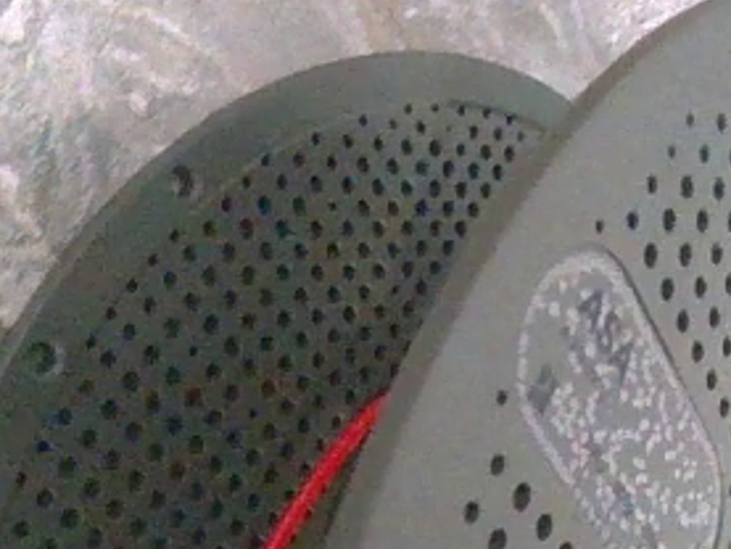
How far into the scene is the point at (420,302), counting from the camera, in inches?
6.6 inches
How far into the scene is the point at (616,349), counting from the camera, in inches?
3.7 inches
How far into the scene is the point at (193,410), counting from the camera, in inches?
5.5 inches
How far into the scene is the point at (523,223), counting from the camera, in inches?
3.3 inches
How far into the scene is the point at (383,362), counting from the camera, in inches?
6.4 inches
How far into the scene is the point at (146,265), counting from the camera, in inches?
5.3 inches
